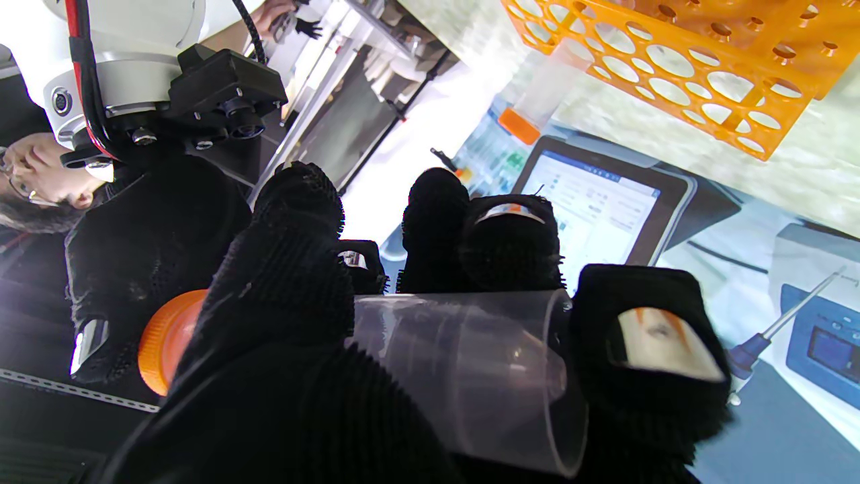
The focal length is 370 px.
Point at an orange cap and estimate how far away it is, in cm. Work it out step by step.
Position in the image: (512, 122)
Opposite edges: (502, 113), (536, 140)
Span in pixels = sqrt((536 - 502)^2 + (140 - 113)^2) = 43 px
True span ≈ 3.4 cm
Depth = focal length * true span / span in pixels = 370 * 3.4 / 43 = 29.3 cm
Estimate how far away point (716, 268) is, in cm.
55.9
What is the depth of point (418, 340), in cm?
9.0
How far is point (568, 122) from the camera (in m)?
0.704
